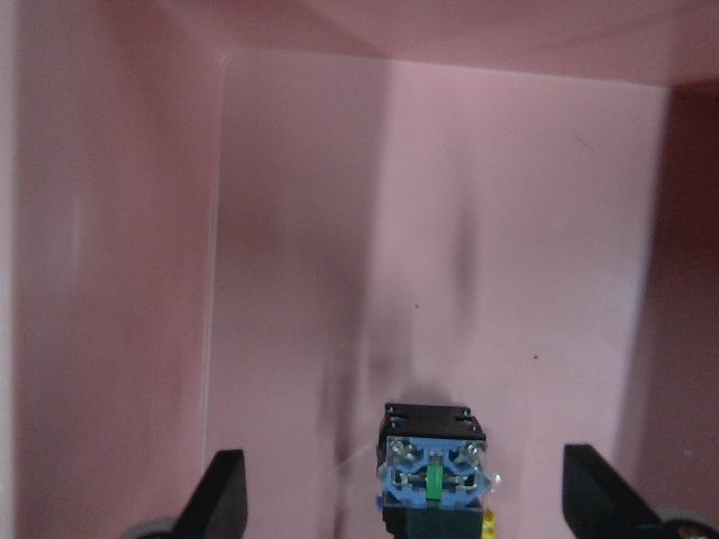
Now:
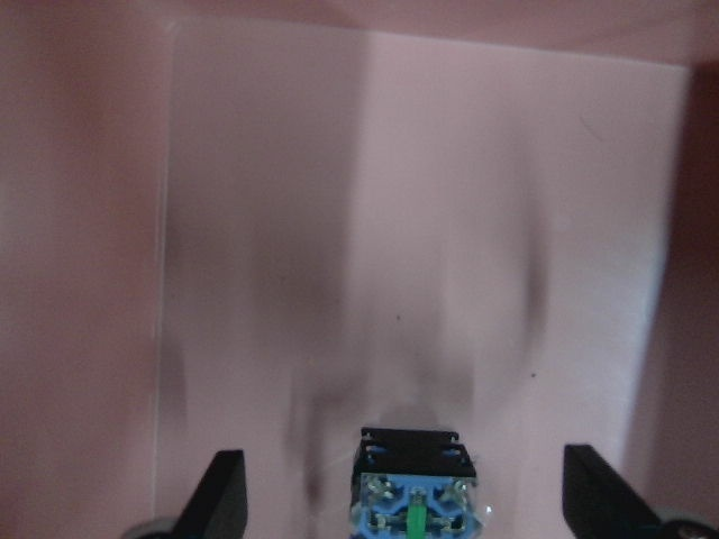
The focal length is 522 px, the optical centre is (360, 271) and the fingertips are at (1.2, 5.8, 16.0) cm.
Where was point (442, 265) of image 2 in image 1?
[453, 261]
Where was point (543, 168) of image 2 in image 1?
[542, 176]
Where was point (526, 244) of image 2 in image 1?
[527, 241]
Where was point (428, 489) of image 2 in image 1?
[444, 451]
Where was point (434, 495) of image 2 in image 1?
[449, 457]
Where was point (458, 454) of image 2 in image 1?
[470, 423]
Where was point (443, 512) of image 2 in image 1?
[457, 472]
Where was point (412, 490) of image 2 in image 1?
[431, 451]
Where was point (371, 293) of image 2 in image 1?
[393, 285]
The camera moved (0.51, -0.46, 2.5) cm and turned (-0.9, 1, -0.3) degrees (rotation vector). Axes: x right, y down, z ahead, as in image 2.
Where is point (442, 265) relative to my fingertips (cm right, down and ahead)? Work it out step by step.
In image 1: (453, 261)
Lens distortion: small
Without the rotation = (453, 261) rotated by (0.9, -1, 0.3) degrees = (444, 253)
Parallax in y = 253 - 265 = -12 px
Pixels from centre = 253 - 271 = -18 px
Depth = (focal length * move down - pixels from centre * move ahead) / parallax = (522 * (-0.46) - (-18) * 2.5) / (-12) = (-240.12 - (-45)) / (-12) = -195.12 / (-12) = 16.3 cm
Right of the camera = (x - centre x) * depth / focal length = (442 - 360) * 16.3 / 522 = 2.6 cm
Down from the camera = (y - centre y) * depth / focal length = (265 - 271) * 16.3 / 522 = -0.2 cm
Offset = (right, down, depth) - fingertips = (2.6, -0.2, 16.3) - (1.2, 5.8, 16.0) = (1.4, -6.0, 0.3) cm
Between the fingers? no
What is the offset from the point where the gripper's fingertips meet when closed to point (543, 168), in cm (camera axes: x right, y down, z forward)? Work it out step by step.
In image 1: (542, 176)
Lens distortion: small
Without the rotation = (542, 176) rotated by (0.9, -1, 0.3) degrees = (533, 169)
Parallax in x = 533 - 543 = -10 px
Pixels from centre = 533 - 360 = 173 px
Depth = (focal length * move right - pixels from centre * move ahead) / parallax = (522 * 0.51 - 173 * 2.5) / (-10) = (266.22 - 432.5) / (-10) = -166.28 / (-10) = 16.6 cm
Right of the camera = (x - centre x) * depth / focal length = (543 - 360) * 16.6 / 522 = 5.8 cm
Down from the camera = (y - centre y) * depth / focal length = (168 - 271) * 16.6 / 522 = -3.3 cm
Offset = (right, down, depth) - fingertips = (5.8, -3.3, 16.6) - (1.2, 5.8, 16.0) = (4.6, -9.1, 0.6) cm
Between the fingers? no
